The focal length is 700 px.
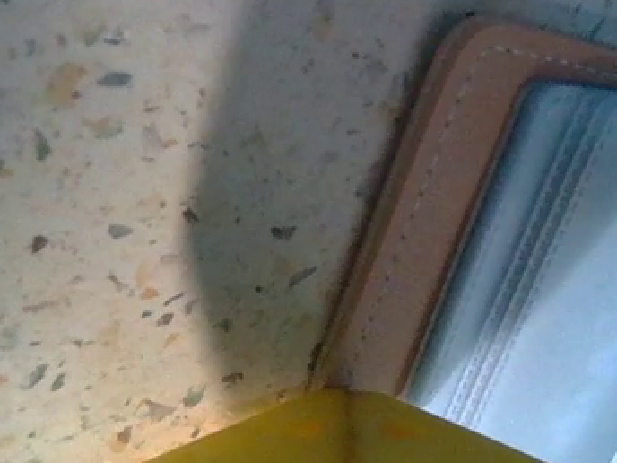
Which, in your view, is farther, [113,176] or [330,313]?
[330,313]

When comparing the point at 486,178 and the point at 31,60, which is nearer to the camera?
the point at 31,60

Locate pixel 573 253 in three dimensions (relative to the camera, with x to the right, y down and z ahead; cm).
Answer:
(3.7, 0.3, 9.6)

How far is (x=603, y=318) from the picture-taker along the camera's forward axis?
0.110m

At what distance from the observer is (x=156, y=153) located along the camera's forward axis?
0.208 ft

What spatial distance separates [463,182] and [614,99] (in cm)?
2.3

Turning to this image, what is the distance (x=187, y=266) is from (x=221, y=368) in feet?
0.054

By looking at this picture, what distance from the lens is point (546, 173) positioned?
0.278 feet

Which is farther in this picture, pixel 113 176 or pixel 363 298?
pixel 363 298

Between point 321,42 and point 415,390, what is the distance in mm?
51

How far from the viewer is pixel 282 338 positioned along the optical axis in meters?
0.086

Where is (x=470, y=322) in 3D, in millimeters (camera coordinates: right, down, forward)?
(21, 12, 92)

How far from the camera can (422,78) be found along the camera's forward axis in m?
0.077

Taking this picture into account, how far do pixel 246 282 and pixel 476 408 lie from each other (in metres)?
0.044

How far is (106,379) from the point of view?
7.4 cm

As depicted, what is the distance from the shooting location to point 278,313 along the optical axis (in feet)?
0.273

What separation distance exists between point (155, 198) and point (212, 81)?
1.2cm

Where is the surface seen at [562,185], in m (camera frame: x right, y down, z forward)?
(0.032, -0.006, 0.087)

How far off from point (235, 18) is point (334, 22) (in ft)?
0.035

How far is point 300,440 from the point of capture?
77mm

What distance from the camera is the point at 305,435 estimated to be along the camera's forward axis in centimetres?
7.9
